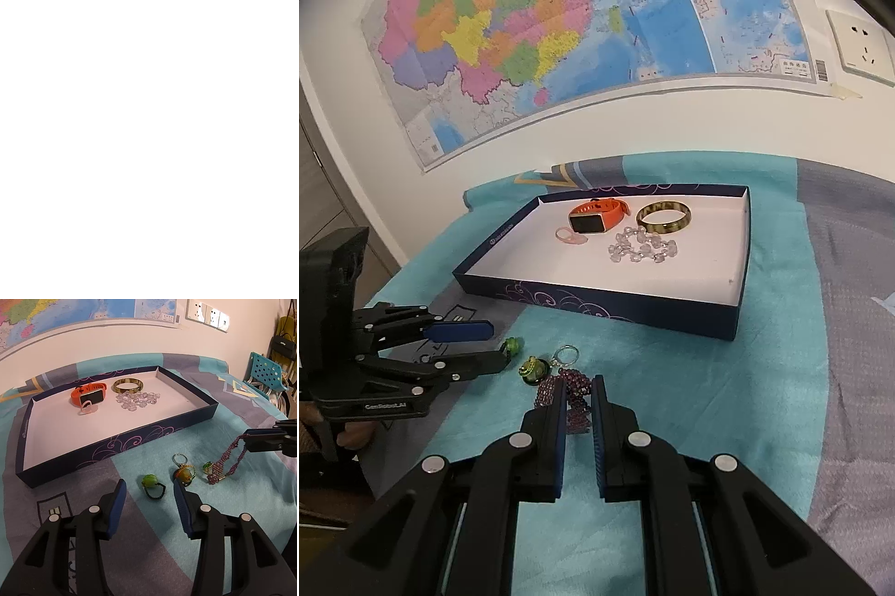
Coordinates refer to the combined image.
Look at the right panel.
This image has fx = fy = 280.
**Question:** How far back from the box near <621, 312> is the watch near <596, 218> along the optical axis?
a. 2 inches b. 4 inches c. 15 inches d. 8 inches
**Answer:** b

**Question:** How do pixel <544, 436> and pixel <411, 411> compare, which is closer to the camera?
a. pixel <411, 411> b. pixel <544, 436>
**Answer:** b

**Question:** Between pixel <777, 389> and pixel <815, 298>, which is nearer the lens?
a. pixel <777, 389> b. pixel <815, 298>
**Answer:** a

**Question:** Distance of pixel <674, 201> from the lens?
a. 7 inches b. 12 inches
**Answer:** b

**Question:** Find the depth of pixel <605, 518>.
a. 4 inches b. 3 inches
**Answer:** a

